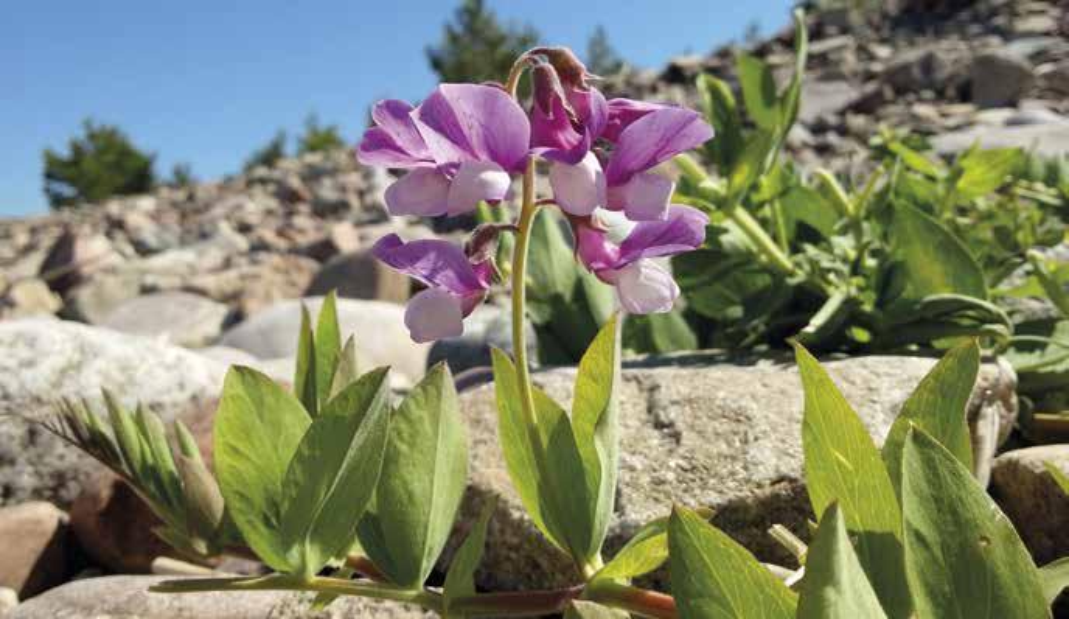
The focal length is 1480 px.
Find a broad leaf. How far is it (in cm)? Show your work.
Position in the image: (418, 482)
Opposite edges: (396, 584), (443, 364)
Apparent span = sqrt((443 - 396)**2 + (584 - 364)**2) = 225 px
True span ~ 4.8 cm
Depth = focal length * true span / apparent span = 1480 * 4.8 / 225 = 31.6 cm
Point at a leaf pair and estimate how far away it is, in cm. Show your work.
Position in the image: (566, 448)
Opposite edges: (578, 563), (603, 327)
Apparent span = sqrt((603 - 578)**2 + (563 - 327)**2) = 237 px
True span ~ 4.9 cm
Depth = focal length * true span / apparent span = 1480 * 4.9 / 237 = 30.6 cm
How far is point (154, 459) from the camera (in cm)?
35.5
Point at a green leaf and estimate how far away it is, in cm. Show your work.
Position in the image: (598, 428)
Opposite edges: (595, 556), (614, 316)
Apparent span = sqrt((614 - 595)**2 + (556 - 316)**2) = 241 px
True span ~ 5.1 cm
Depth = focal length * true span / apparent span = 1480 * 5.1 / 241 = 31.3 cm
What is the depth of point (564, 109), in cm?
27.3
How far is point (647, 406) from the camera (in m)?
0.45
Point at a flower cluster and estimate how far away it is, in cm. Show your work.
Position in the image: (578, 179)
Opposite edges: (361, 160), (712, 136)
Apparent span = sqrt((712 - 361)**2 + (160 - 136)**2) = 352 px
True span ~ 6.5 cm
Depth = focal length * true span / apparent span = 1480 * 6.5 / 352 = 27.3 cm
